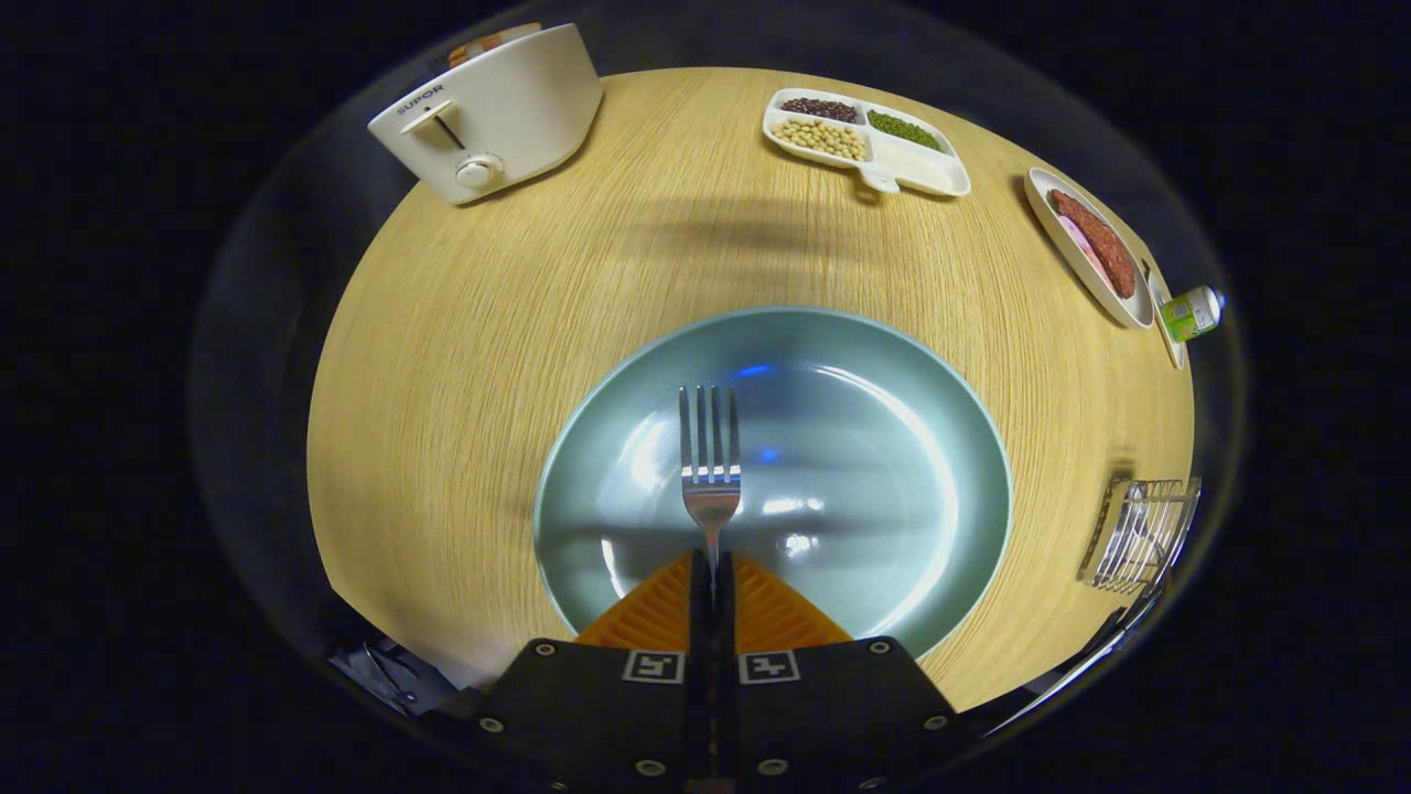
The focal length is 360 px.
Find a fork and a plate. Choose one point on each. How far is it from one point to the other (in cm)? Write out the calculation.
Fork: pixel (708, 478), depth ≈ 14.0 cm
Plate: pixel (874, 514), depth ≈ 14.8 cm
Offset in the image plane ≈ 8.0 cm
Depth offset = 14.8 - 14.0 = 0.8 cm
Total distance = √(offset in the image plane² + depth offset²) = √(8.0² + 0.8²) = 8.0 cm
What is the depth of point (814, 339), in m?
0.146
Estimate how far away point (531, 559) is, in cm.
16.5
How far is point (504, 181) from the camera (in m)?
0.176
